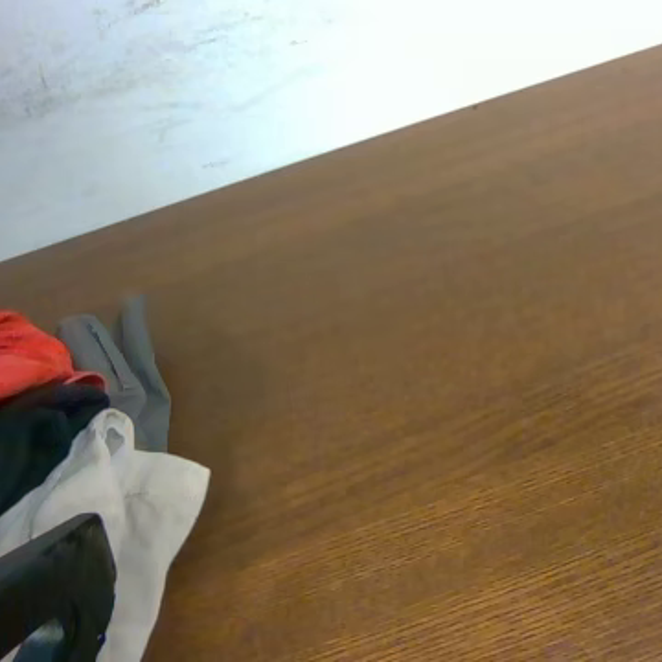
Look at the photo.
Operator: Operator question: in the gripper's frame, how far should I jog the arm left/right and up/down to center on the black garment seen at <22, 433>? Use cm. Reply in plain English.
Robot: To line the gripper up with the black garment seen at <22, 433> in its own frame, it should move 15.3 centimetres left and 6.8 centimetres down.
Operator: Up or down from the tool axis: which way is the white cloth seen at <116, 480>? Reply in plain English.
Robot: For pointing at the white cloth seen at <116, 480>, the required vertical shift in the tool frame is down.
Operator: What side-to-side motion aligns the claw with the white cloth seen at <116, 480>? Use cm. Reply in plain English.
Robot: The side-to-side move that centers the gripper on the white cloth seen at <116, 480> is 12.7 centimetres left.
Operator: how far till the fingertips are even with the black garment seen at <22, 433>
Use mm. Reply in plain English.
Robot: Moving straight along its axis, the tool tip reaches the level of the black garment seen at <22, 433> after 124 millimetres.
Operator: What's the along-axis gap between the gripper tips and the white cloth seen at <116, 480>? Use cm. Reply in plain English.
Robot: The fingertips would draw even with the white cloth seen at <116, 480> after a forward move of 13.4 centimetres.
